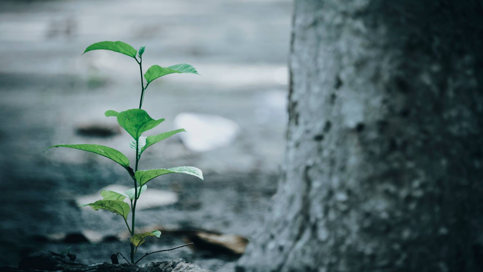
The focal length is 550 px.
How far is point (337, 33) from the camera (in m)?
0.459
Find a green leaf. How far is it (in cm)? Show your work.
Position in the image: (99, 151)
Edges: (48, 147), (128, 159)
Apparent size = √((128 − 48)² + (159 − 147)²) = 81 px
Real size ≈ 7.5 cm
Depth = focal length × real size / apparent size = 550 × 7.5 / 81 = 50.9 cm
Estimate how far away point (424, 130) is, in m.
0.438
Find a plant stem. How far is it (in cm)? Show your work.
Position in the image: (135, 170)
Edges: (131, 262), (141, 57)
Apparent size = √((141 − 131)² + (262 − 57)²) = 205 px
Real size ≈ 20.0 cm
Depth = focal length × real size / apparent size = 550 × 20.0 / 205 = 53.7 cm
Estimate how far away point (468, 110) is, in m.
0.444
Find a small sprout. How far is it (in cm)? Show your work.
Position in the image: (138, 145)
Edges: (123, 257), (142, 46)
Apparent size = √((142 − 123)² + (257 − 46)²) = 212 px
Real size ≈ 19.6 cm
Depth = focal length × real size / apparent size = 550 × 19.6 / 212 = 50.8 cm
